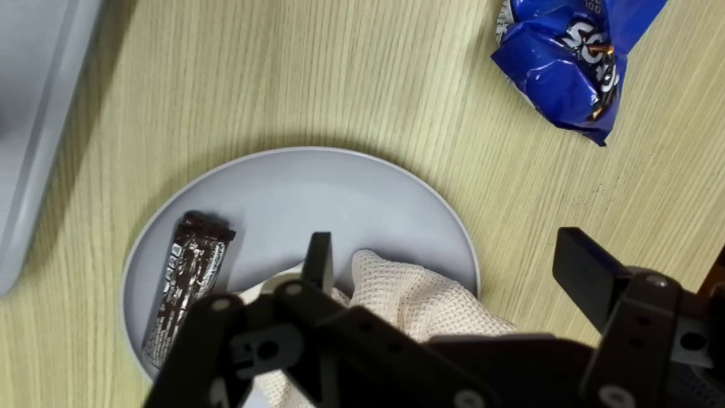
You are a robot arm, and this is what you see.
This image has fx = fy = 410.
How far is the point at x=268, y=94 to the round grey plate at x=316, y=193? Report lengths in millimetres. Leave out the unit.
73
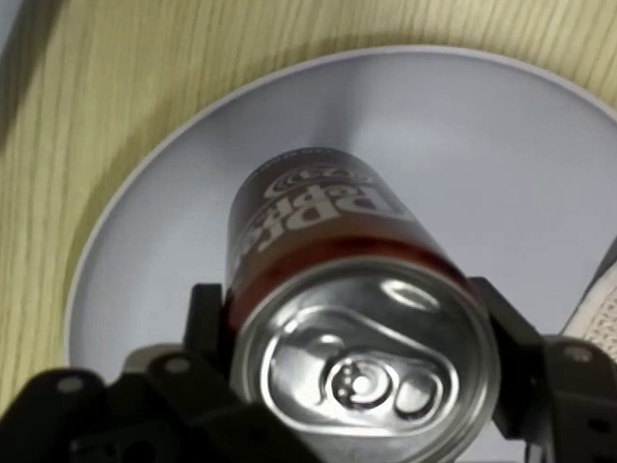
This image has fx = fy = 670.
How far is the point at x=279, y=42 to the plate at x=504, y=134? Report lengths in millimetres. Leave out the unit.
93
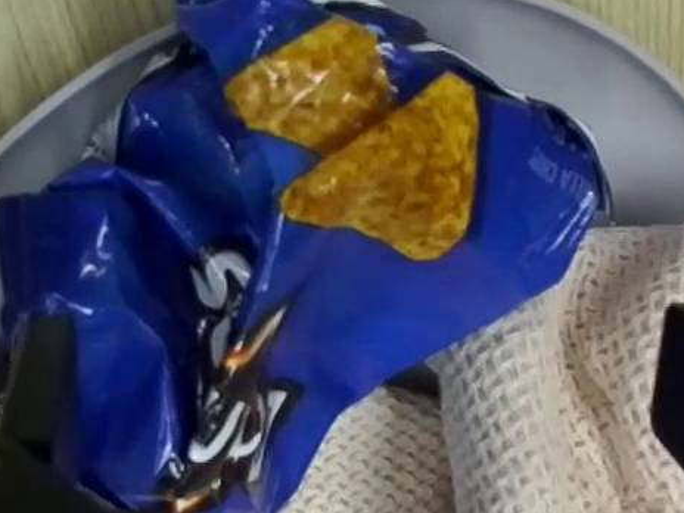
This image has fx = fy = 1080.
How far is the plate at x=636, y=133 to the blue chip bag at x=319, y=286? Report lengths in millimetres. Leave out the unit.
121
